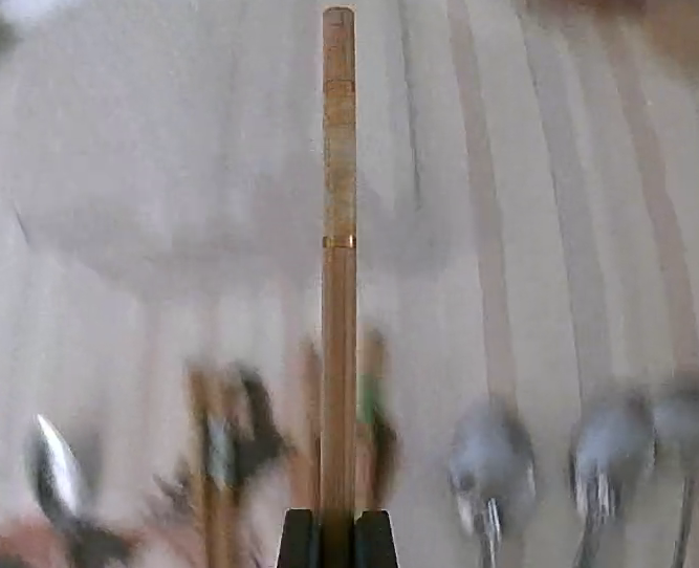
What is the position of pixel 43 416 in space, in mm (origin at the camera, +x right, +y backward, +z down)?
(-170, -327, 70)

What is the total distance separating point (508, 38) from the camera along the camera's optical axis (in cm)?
33.7

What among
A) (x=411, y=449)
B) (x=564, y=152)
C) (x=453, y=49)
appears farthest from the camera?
(x=453, y=49)

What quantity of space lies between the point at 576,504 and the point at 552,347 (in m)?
0.068

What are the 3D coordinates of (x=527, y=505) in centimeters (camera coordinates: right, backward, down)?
(7.4, -24.8, 8.9)

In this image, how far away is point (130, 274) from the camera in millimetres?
346

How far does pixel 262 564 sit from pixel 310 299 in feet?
0.411

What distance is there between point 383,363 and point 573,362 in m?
0.084

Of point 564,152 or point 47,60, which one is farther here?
point 47,60

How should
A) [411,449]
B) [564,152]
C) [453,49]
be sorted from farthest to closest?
[453,49] → [564,152] → [411,449]

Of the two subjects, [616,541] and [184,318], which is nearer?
[616,541]

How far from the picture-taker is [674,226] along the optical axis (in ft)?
0.901

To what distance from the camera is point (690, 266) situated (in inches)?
10.47

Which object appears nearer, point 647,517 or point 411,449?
point 647,517

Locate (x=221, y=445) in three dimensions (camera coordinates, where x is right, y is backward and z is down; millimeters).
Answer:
(-60, -293, 75)

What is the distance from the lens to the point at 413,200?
0.314 metres

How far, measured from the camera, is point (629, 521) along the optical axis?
23.4 centimetres

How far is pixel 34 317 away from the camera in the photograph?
14.00 inches

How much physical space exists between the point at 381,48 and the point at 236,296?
0.164 m

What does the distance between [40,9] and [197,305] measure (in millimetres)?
330

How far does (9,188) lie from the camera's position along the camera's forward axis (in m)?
0.407

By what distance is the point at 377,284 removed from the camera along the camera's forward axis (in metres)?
0.303

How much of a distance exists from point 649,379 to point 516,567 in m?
0.097
